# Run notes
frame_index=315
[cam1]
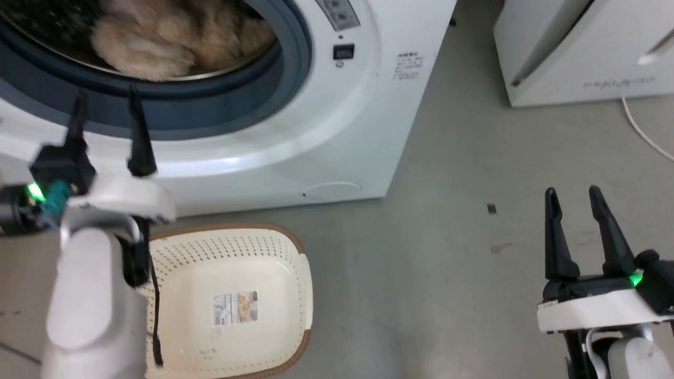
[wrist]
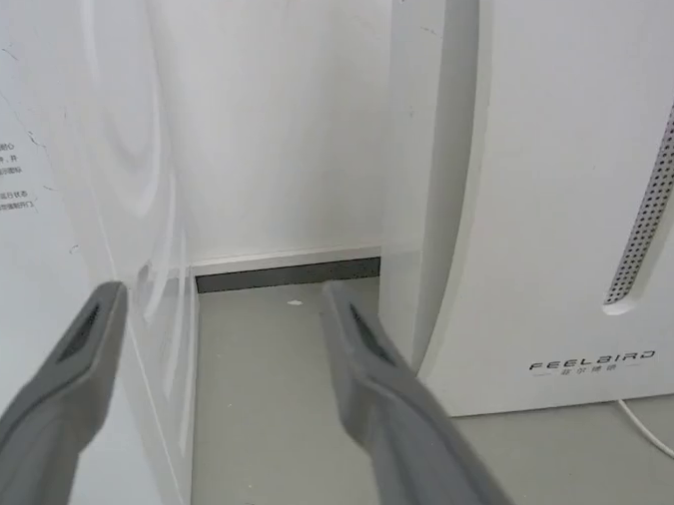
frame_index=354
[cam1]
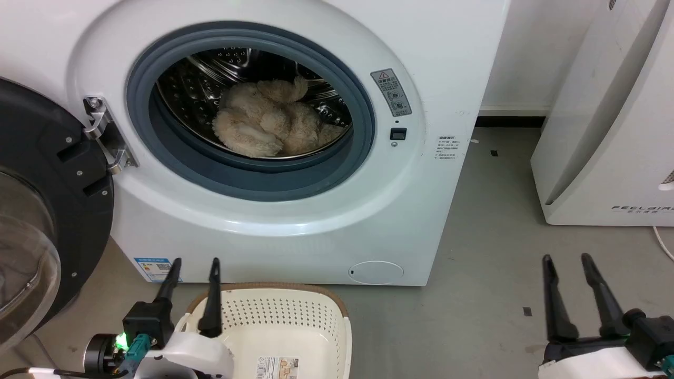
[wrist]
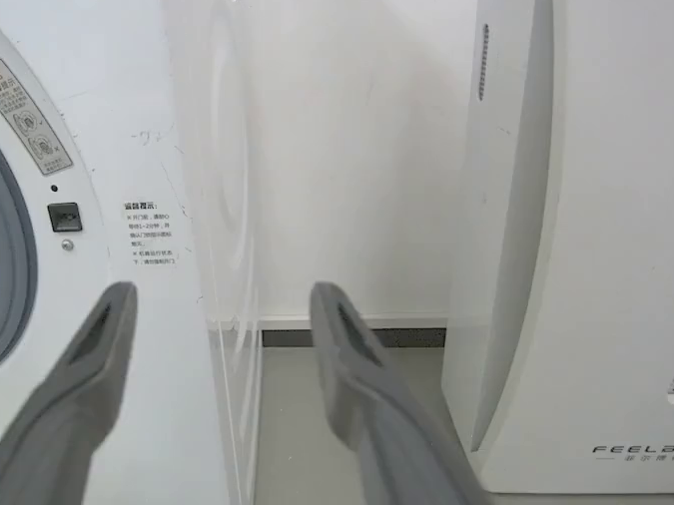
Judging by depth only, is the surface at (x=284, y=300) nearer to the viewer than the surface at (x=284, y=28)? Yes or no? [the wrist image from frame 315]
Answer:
No.
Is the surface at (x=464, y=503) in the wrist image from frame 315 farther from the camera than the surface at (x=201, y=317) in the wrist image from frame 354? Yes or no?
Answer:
No.
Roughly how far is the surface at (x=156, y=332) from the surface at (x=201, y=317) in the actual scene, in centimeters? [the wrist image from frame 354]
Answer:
3.8 cm.
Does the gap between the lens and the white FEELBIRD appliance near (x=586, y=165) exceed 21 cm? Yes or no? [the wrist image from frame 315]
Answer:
Yes.
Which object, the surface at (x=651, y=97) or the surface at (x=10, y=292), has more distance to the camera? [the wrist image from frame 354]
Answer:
The surface at (x=651, y=97).
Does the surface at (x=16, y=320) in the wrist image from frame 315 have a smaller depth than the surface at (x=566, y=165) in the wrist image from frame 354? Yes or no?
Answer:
Yes.
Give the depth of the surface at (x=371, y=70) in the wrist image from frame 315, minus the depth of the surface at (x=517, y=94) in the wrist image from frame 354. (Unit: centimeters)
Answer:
24.0 cm.
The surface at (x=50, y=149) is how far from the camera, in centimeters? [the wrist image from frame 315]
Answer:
23.7 cm.
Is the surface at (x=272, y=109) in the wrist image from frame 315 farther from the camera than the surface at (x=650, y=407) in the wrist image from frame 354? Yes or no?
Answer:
Yes.
